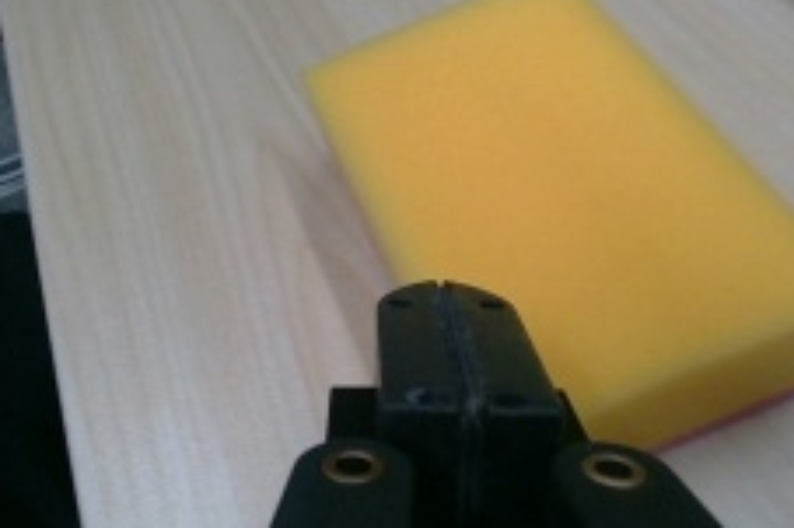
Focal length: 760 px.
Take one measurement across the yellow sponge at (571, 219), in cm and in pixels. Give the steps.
Real span: about 11.5 cm
Endpoints: (392, 33), (751, 406)
Apparent span = sqrt((751 - 392)^2 + (406 - 33)^2) = 518 px
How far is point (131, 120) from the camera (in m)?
0.237
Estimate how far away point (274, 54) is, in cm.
24.0
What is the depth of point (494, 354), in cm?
8.7
